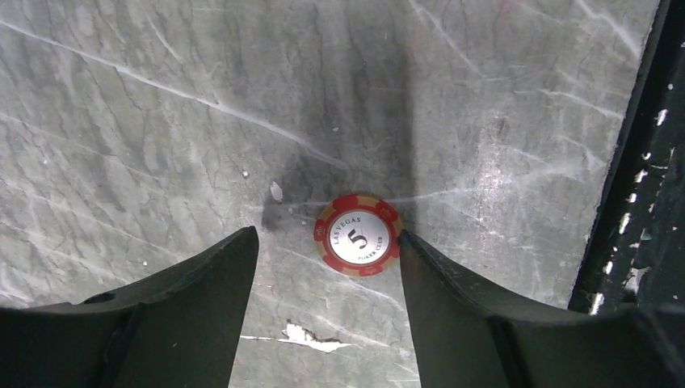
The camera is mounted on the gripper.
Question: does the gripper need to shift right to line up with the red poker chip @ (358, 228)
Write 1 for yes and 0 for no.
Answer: 1

